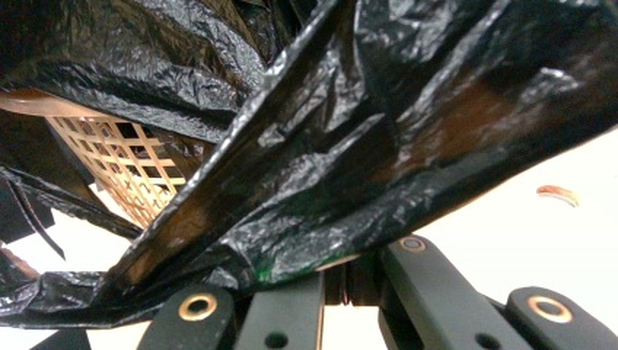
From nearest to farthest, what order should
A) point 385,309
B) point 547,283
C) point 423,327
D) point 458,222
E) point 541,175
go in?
point 423,327
point 385,309
point 547,283
point 458,222
point 541,175

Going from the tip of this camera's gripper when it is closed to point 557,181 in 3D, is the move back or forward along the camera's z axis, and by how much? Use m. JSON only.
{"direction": "forward", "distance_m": 0.321}

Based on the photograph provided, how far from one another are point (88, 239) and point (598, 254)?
2.014 feet

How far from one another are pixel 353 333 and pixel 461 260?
0.146 metres

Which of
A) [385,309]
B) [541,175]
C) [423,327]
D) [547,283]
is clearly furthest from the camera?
[541,175]

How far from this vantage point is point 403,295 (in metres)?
0.064

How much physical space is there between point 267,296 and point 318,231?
0.054 ft

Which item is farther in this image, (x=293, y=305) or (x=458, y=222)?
(x=458, y=222)

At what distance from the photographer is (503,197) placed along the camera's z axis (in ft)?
1.374

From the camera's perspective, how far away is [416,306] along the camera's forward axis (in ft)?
0.191

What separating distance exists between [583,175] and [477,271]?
254 millimetres

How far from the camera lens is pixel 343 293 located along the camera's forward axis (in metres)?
0.085

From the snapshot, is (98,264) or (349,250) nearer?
(349,250)

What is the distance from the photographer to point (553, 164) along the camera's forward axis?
468 mm

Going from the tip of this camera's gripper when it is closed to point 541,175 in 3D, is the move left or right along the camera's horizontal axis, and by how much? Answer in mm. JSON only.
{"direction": "right", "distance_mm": 322}

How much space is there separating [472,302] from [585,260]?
0.383m

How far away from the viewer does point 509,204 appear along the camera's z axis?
406 millimetres

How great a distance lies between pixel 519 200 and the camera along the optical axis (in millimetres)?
411

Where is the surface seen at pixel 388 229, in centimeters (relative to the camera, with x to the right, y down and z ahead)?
(1.6, 1.1, 6.3)

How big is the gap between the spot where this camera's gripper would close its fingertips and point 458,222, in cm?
33.2

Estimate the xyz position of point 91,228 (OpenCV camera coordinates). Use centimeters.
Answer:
(-31.0, 7.7, 44.9)

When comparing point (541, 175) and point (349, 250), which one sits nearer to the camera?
point (349, 250)

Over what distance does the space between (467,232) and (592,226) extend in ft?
0.462

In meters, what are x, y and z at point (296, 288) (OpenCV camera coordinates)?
(-0.002, 0.023, 0.063)

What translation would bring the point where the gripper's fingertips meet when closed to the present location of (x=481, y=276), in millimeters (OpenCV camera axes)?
(170, 99, 213)

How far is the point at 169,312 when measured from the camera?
5.6cm

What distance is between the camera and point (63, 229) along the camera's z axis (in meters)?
0.452
